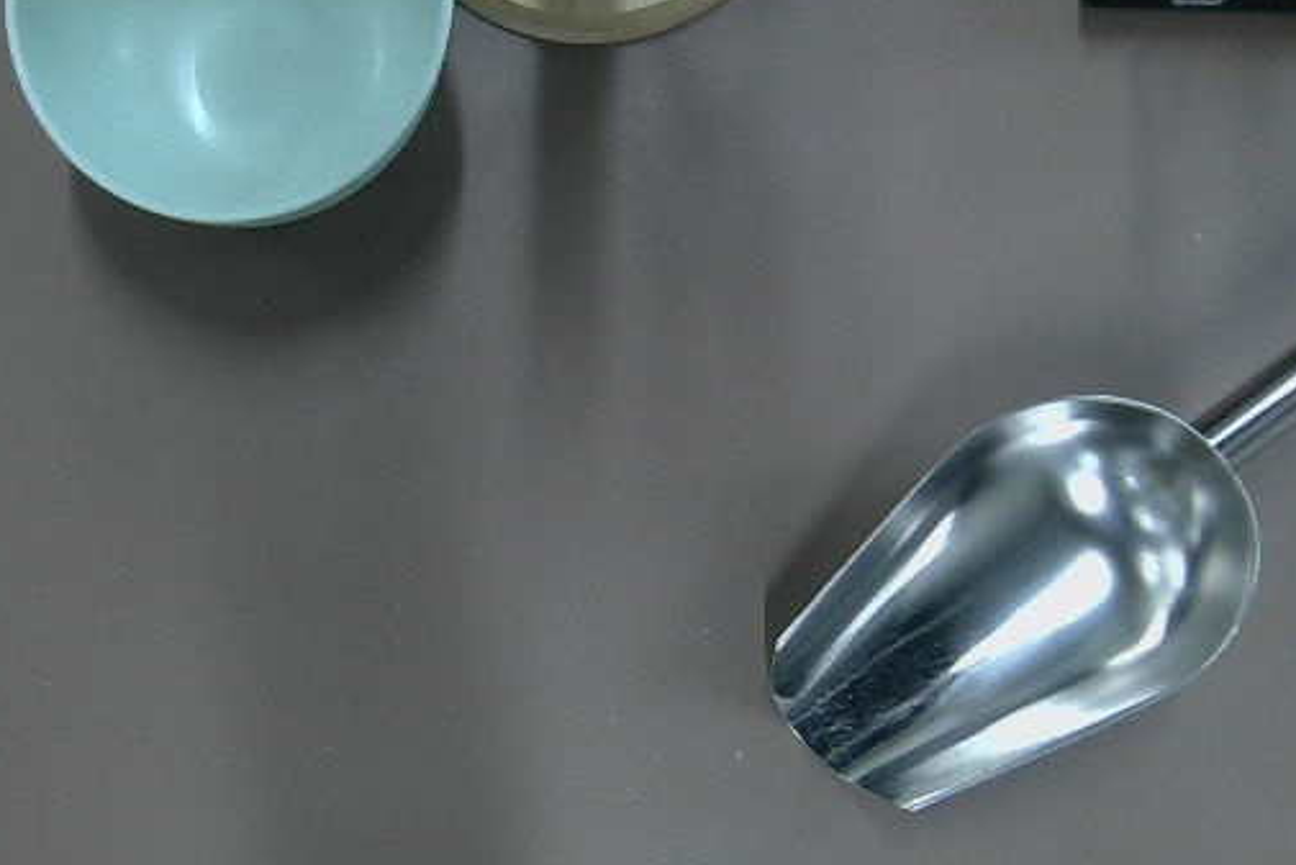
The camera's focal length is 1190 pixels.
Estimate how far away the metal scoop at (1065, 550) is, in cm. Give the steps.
Physical span ≈ 9.5 cm
Opposite edges: (1004, 417), (1137, 706)
Span in pixels = √((1137 − 1004)² + (706 − 417)²) = 318 px
Depth = focal length × physical span / span in pixels = 1190 × 9.5 / 318 = 35.6 cm
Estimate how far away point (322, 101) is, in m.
0.388
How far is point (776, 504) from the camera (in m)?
0.390
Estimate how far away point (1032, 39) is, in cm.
38.1
